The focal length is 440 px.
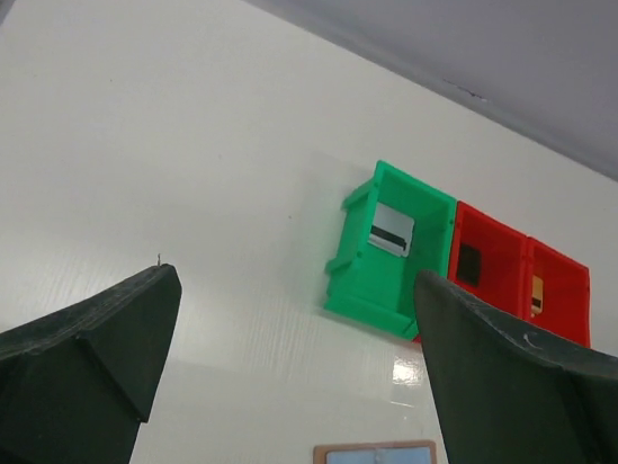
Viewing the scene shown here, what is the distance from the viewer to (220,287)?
0.48 meters

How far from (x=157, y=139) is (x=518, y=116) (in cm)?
61.1

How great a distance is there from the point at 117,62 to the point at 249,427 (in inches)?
17.05

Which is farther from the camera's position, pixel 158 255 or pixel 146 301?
pixel 158 255

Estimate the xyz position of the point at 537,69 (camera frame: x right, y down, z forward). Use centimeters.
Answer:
(35.1, -25.0, 66.8)

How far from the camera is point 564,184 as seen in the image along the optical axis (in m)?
0.77

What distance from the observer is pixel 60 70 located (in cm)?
47.8

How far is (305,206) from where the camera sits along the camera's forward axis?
553 mm

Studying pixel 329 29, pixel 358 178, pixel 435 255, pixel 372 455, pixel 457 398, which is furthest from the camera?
pixel 329 29

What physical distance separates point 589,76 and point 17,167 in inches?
30.42

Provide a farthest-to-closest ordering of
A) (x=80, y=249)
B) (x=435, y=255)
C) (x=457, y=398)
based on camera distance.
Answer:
(x=435, y=255), (x=80, y=249), (x=457, y=398)

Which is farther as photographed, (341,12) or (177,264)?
(341,12)

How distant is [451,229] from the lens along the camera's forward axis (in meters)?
0.54

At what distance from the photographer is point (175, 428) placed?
1.398ft

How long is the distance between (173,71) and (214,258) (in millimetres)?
237

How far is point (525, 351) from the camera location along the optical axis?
7.7cm

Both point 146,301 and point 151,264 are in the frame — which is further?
point 151,264

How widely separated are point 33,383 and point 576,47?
0.75 meters

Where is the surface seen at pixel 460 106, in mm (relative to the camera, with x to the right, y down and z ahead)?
(251, -207, 722)

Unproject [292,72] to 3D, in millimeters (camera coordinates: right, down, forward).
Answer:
(-23, -219, 603)

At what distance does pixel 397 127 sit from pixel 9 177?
19.37 inches

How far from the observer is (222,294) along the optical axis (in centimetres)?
48.1

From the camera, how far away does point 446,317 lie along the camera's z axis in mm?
112
